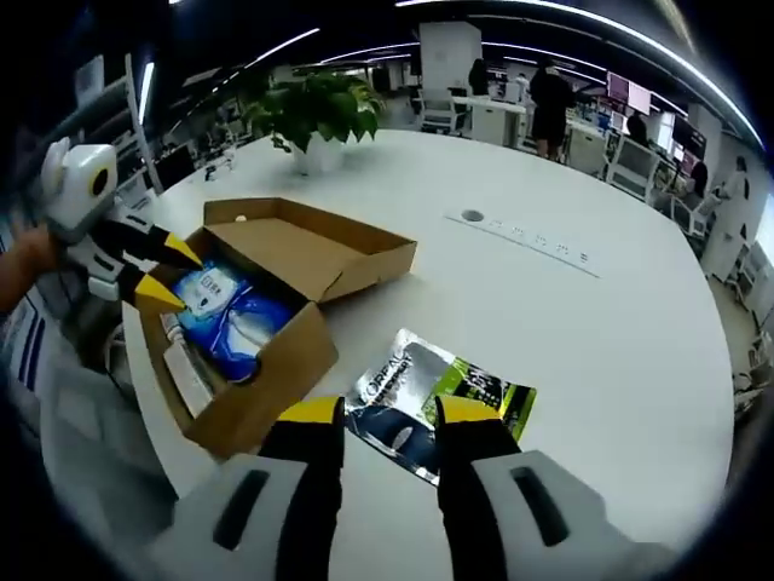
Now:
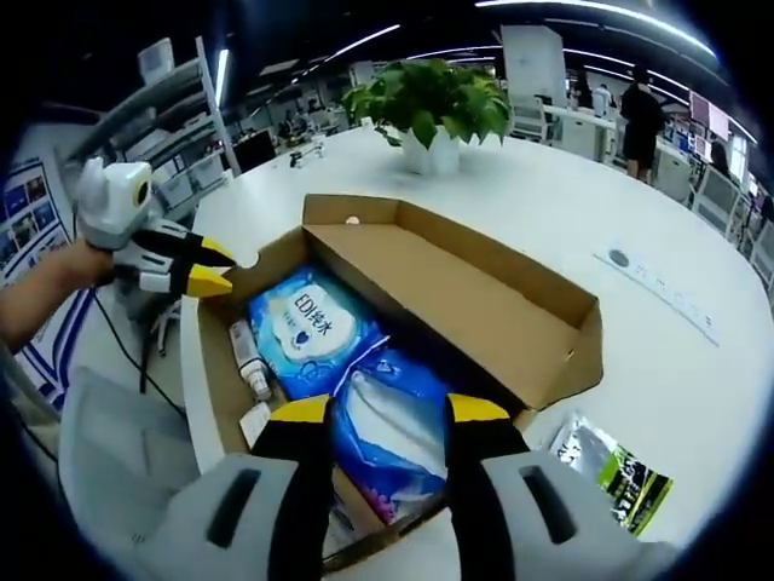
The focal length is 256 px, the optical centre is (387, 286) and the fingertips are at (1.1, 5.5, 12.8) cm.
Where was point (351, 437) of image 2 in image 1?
[227, 351]
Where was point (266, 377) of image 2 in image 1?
[183, 335]
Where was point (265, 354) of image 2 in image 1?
[182, 320]
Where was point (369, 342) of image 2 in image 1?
[240, 292]
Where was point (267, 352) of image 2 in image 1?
[183, 318]
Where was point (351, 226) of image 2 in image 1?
[239, 223]
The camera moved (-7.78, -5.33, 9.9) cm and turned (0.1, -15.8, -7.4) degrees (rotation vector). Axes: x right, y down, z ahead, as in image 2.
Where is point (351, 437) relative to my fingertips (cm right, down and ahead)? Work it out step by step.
Same point in image 1: (227, 351)
Lens distortion: too large to triangulate
Depth by eye ≈ 13.9 cm
Right of the camera ≈ -2.3 cm
Down from the camera ≈ 9.5 cm
Offset = (right, down, depth) - fingertips = (-2.3, 9.5, 13.9) - (1.1, 5.5, 12.8) = (-3.4, 4.0, 1.1) cm
Between the fingers? no
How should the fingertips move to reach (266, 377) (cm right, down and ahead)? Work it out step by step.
Same point in image 1: (183, 335)
Lens distortion: large, but it has little effect on this depth
With the camera's turn undone = (183, 335) rotated by (-0.1, 15.8, 7.4) degrees = (276, 309)
Shift in y = 309 - 377 = -68 px
Pixels from centre = 309 - 286 = 23 px
Depth = (focal length · move down - pixels from centre · move ahead) / shift = (256 · (-5.33) - 23 · 9.9) / (-68) = (-1364.48 - 227.7) / (-68) = -1592.18 / (-68) = 23.4 cm
Right of the camera ≈ -12.7 cm
Down from the camera ≈ 9.5 cm
Offset = (right, down, depth) - fingertips = (-12.7, 9.5, 23.4) - (1.1, 5.5, 12.8) = (-13.8, 4.0, 10.6) cm
Between the fingers? no
